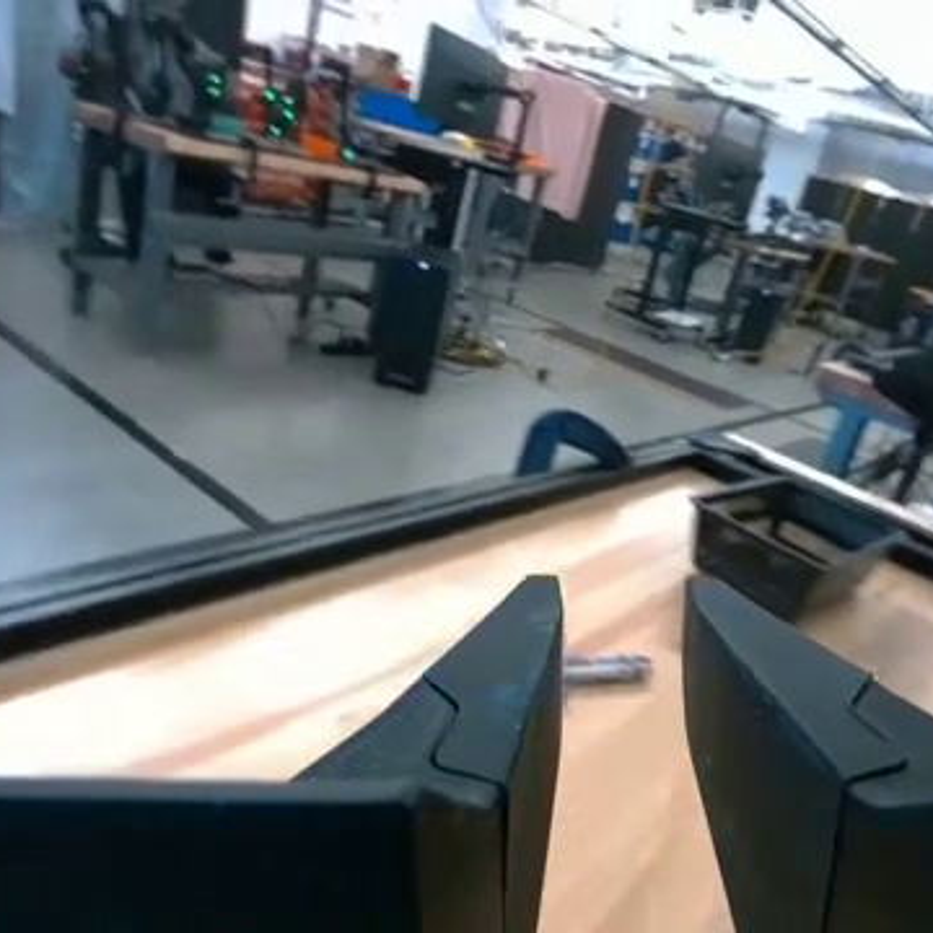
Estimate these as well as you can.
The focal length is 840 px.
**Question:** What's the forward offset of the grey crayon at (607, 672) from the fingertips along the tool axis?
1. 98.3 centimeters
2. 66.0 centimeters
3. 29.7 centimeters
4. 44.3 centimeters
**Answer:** 3. 29.7 centimeters

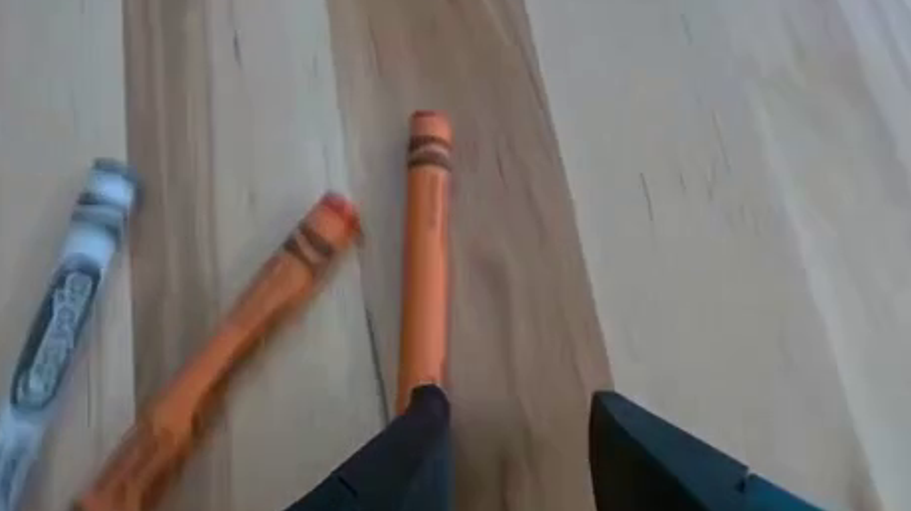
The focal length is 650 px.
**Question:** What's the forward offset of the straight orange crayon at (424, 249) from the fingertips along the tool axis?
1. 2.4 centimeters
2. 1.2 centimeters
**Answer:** 1. 2.4 centimeters

